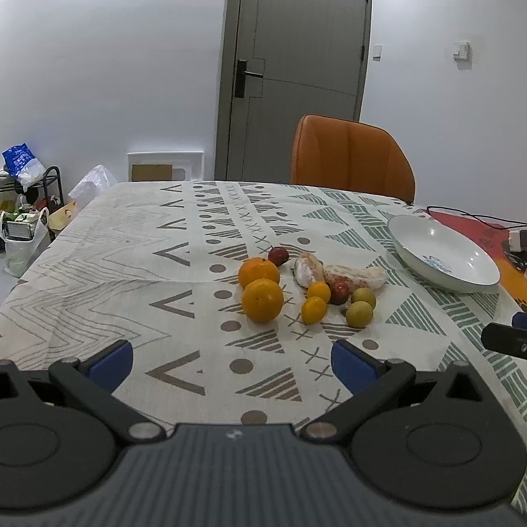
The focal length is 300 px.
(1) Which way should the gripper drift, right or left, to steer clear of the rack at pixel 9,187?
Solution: right
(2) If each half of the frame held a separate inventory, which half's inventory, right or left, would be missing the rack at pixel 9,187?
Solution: right
